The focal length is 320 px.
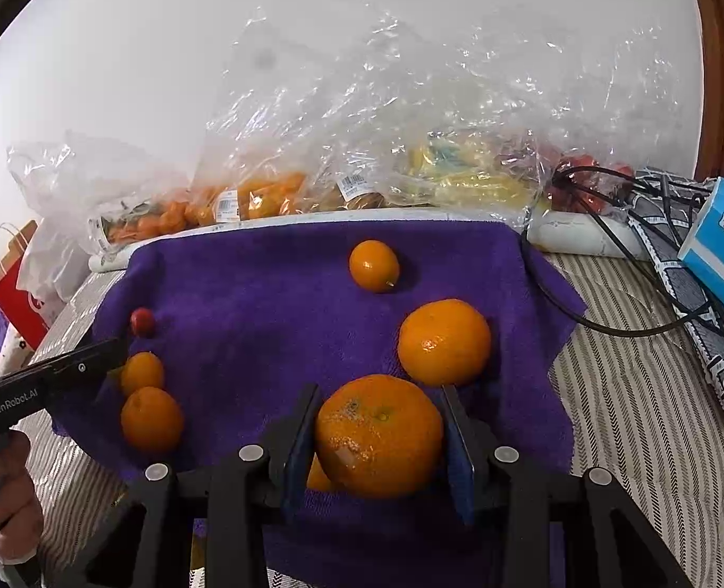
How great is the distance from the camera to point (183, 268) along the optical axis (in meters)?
0.278

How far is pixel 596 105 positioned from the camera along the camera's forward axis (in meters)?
0.210

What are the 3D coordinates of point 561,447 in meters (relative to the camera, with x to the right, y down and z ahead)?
(0.067, 0.051, 0.085)

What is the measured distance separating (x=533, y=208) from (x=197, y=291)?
0.278 m

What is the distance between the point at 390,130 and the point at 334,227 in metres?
0.115

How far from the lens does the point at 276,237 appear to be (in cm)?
25.1

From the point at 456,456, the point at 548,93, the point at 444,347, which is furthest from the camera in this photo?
the point at 548,93

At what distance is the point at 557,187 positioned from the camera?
0.205m

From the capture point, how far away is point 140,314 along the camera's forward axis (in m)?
0.234

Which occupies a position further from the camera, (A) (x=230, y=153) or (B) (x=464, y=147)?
(A) (x=230, y=153)

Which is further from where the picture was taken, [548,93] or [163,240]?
[163,240]

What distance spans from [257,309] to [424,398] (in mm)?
162

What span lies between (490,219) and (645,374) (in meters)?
0.143

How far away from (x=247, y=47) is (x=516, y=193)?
0.310 metres

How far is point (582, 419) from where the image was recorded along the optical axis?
0.409 ft

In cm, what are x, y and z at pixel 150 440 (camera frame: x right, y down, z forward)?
(-11.7, 7.7, 13.6)

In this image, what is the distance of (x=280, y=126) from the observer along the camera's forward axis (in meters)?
0.314

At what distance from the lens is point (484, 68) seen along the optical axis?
0.719ft

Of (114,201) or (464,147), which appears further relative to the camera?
(114,201)

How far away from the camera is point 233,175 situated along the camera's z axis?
13.92 inches

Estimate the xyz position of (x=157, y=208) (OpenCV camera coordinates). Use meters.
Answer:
(-0.297, -0.126, 0.390)

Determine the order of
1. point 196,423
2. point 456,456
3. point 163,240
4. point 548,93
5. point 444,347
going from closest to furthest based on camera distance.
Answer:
point 456,456 < point 444,347 < point 196,423 < point 548,93 < point 163,240

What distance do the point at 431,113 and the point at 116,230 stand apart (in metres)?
0.421
